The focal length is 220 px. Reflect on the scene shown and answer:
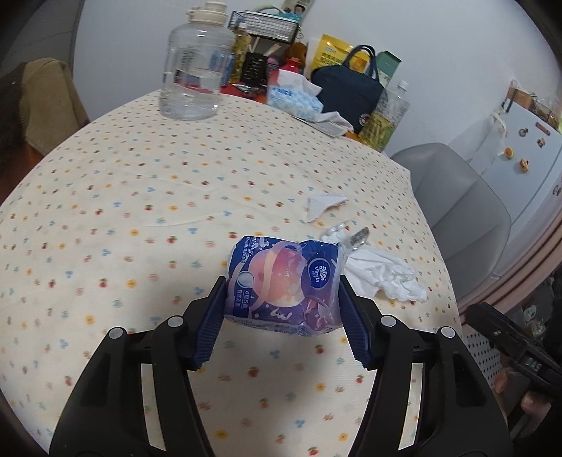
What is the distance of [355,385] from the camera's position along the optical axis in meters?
0.13

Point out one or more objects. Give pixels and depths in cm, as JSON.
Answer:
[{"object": "dotted-cloth table", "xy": [141, 197], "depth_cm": 18.5}]

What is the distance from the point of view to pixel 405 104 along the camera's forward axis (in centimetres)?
45.2

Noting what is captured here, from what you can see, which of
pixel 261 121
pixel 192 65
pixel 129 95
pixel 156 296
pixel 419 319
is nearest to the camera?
pixel 156 296

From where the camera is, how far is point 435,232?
21.14 inches

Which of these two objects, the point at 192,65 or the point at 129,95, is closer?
the point at 192,65

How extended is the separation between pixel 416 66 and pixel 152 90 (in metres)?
1.29

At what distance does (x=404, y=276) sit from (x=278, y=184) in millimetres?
186

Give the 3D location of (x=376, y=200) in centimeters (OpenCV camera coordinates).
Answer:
(16.3, -4.2, 34.1)

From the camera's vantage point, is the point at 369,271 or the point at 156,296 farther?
the point at 369,271

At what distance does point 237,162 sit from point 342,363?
25.9 centimetres

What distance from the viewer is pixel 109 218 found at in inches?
6.13

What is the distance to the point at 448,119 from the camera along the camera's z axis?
76.1 centimetres

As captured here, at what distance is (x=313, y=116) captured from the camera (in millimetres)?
490

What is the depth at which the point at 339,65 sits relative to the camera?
0.49m

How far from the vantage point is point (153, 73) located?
741mm

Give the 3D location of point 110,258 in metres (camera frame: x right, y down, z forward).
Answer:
(-0.140, 0.027, 0.134)

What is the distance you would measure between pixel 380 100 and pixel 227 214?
53.9 centimetres
